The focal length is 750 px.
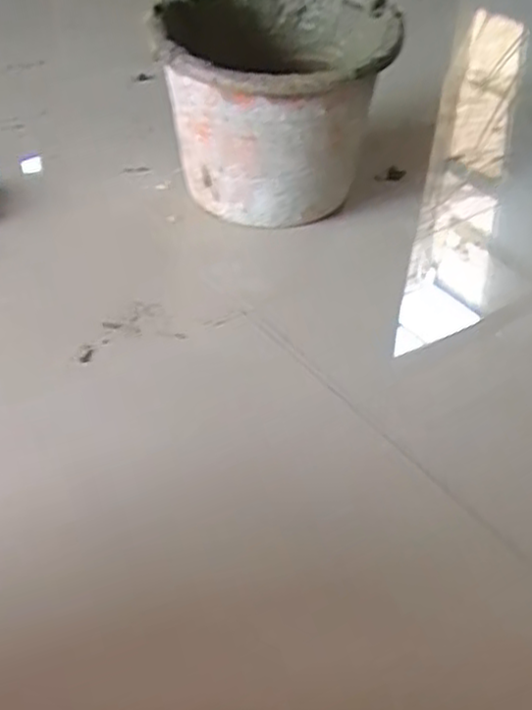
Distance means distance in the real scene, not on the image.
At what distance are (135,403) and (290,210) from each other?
28.1 cm

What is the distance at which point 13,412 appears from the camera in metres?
0.60

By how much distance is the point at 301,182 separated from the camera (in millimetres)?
751

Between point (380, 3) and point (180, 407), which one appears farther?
point (380, 3)

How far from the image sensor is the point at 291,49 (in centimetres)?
87.1

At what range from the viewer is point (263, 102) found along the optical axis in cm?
65.2

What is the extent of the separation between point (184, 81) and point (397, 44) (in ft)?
0.68

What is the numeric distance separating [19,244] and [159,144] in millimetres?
342

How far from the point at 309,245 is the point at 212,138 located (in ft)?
0.51

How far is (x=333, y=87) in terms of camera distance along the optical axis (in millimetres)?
647

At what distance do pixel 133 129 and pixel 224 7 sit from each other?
0.31 meters

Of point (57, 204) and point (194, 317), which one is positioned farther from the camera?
point (57, 204)

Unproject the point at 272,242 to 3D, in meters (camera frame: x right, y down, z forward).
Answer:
(0.007, -0.122, 0.799)

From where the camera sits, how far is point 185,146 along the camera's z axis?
2.573 ft

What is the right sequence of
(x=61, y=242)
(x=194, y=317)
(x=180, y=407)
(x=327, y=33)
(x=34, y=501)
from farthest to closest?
(x=327, y=33), (x=61, y=242), (x=194, y=317), (x=180, y=407), (x=34, y=501)

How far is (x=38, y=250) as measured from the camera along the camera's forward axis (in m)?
0.76

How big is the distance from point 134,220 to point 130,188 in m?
0.08

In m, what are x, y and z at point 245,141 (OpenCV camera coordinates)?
(-0.019, -0.201, 0.699)

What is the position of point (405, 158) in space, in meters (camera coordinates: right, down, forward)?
(0.181, -0.254, 0.959)

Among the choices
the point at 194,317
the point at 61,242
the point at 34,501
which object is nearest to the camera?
the point at 34,501

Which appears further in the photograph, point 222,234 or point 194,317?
point 222,234

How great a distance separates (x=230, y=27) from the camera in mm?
828

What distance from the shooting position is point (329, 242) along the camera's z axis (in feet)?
2.63
